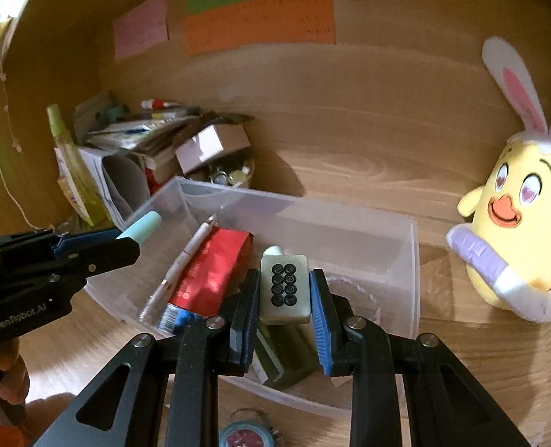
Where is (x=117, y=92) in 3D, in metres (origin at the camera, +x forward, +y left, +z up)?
(0.343, 0.312, 0.253)

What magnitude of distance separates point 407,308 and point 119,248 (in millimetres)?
189

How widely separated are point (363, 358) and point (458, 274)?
23.9cm

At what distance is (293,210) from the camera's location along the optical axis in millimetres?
222

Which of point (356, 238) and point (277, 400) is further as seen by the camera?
point (356, 238)

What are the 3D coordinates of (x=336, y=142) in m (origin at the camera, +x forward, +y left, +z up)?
(0.280, -0.076, 0.100)

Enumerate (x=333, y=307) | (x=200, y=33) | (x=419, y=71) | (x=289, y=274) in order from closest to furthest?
(x=333, y=307), (x=289, y=274), (x=419, y=71), (x=200, y=33)

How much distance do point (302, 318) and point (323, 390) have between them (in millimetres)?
100

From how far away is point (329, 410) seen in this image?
88 mm

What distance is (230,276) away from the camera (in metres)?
0.222

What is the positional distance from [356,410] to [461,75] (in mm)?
295

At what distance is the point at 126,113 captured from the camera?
1.204 feet

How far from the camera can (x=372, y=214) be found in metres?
0.194

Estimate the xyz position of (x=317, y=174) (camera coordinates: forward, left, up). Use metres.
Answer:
(0.318, -0.056, 0.067)

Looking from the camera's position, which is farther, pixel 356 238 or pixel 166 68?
pixel 166 68

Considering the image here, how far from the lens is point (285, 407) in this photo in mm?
145

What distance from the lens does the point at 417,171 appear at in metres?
0.258

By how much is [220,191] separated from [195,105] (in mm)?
173

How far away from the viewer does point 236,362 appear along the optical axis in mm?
67

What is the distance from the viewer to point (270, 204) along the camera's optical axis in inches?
8.97

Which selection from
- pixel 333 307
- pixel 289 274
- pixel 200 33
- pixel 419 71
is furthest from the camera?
pixel 200 33

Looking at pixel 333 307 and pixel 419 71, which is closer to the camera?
pixel 333 307

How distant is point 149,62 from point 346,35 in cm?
30.2
